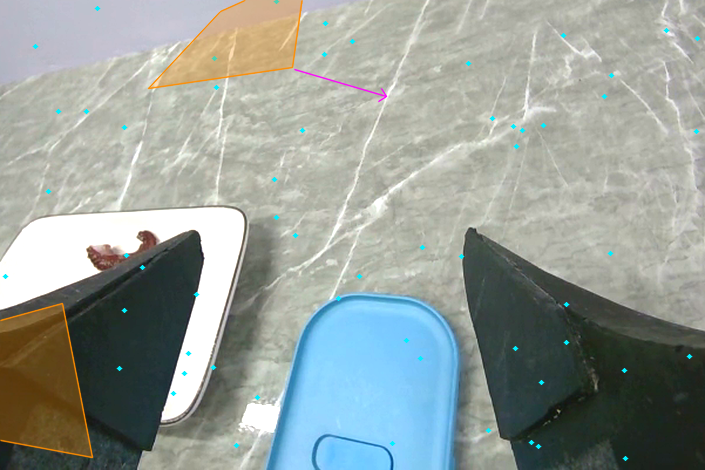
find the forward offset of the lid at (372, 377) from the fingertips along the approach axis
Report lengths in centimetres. 0.6
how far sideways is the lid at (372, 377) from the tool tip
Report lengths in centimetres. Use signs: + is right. 2.1
